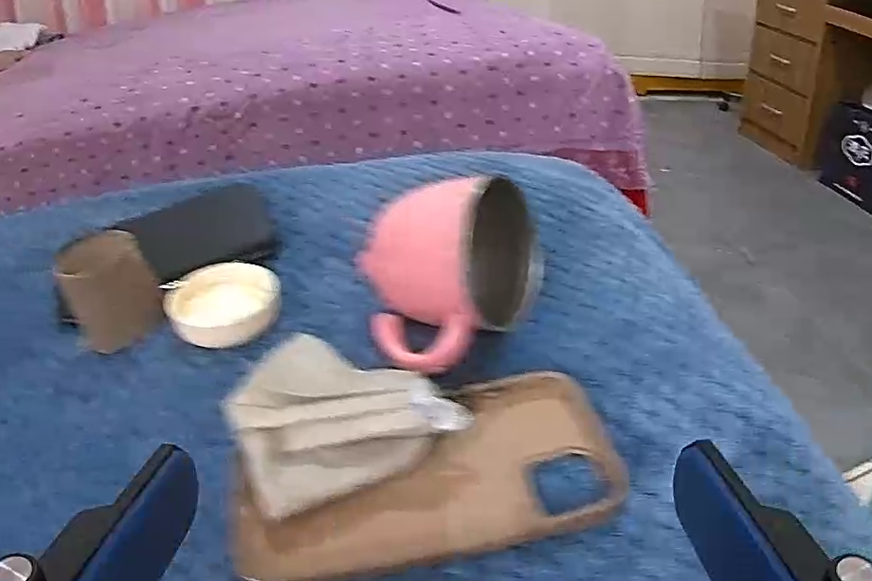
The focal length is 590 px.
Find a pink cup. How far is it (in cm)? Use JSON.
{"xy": [452, 281], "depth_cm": 26.2}
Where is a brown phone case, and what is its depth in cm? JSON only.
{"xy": [433, 509], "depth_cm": 20.9}
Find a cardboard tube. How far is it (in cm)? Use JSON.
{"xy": [106, 291], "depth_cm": 27.6}
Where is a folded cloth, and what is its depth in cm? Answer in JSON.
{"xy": [329, 433], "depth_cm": 21.4}
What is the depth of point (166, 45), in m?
1.29
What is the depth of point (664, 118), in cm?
219.0
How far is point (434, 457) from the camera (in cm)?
22.9
